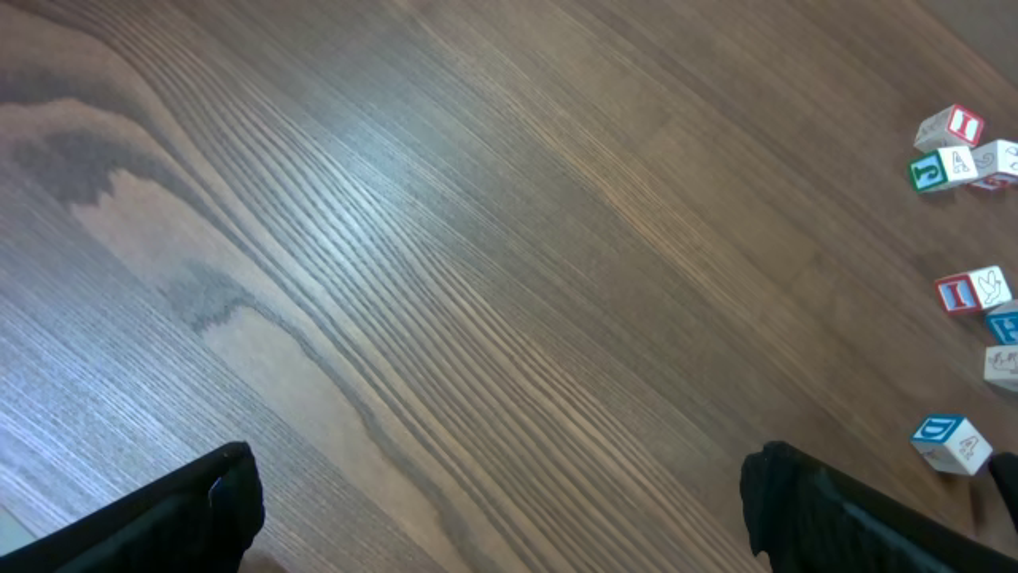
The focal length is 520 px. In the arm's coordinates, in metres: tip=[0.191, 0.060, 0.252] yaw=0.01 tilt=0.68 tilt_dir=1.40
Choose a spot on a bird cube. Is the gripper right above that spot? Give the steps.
Bird cube: pixel (948, 443)
Where the gripper would land: (452, 418)
Offset right in the picture ≈ 0.356 m
Offset up in the picture ≈ -0.017 m
Picture right, in the arm's axes = (cos(yaw), sin(yaw)) = (cos(0.01), sin(0.01)) = (1.000, 0.010)
Picture up, in the arm's axes = (-sin(yaw), cos(yaw)) = (-0.010, 1.000)
Move = offset right × picture right + offset up × picture up = 0.356 × (1.000, 0.010) + (-0.017) × (-0.010, 1.000) = (0.356, -0.013) m
New position = tip + move = (0.191, 0.060) + (0.356, -0.013) = (0.547, 0.047) m
Length of the move = √(0.356² + (-0.013)²) = 0.356 m
Lined up (within 0.02 m)? 0.356 ≥ 0.02, so no
